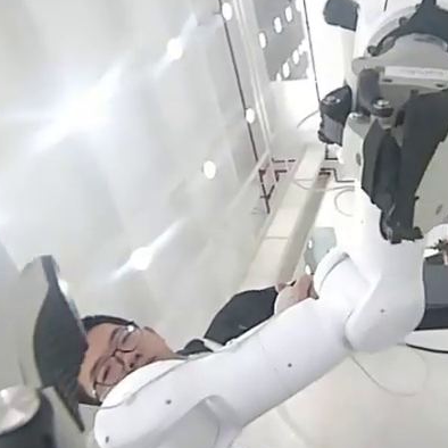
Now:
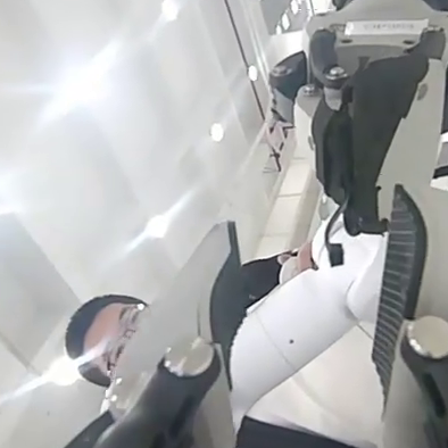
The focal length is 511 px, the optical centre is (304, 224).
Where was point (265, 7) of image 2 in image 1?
[267, 55]
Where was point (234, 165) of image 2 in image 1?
[224, 203]
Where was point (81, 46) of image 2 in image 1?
[84, 74]
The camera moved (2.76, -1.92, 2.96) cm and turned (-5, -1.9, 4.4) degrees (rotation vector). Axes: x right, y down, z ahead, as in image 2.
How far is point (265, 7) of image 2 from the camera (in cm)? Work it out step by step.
In image 1: (267, 55)
Lens distortion: small
Without the rotation = (267, 55) rotated by (5, 1.9, -4.4) degrees = (268, 7)
Parallax in x = 268 - 265 = 3 px, too small to triangulate
Depth by eye ≈ 714.7 cm
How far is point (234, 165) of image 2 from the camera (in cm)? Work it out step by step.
In image 1: (224, 203)
Lens distortion: small
Without the rotation = (224, 203) rotated by (5, 1.9, -4.4) degrees = (238, 164)
Parallax in x = 238 - 234 = 4 px, too small to triangulate
Depth by eye ≈ 699.8 cm
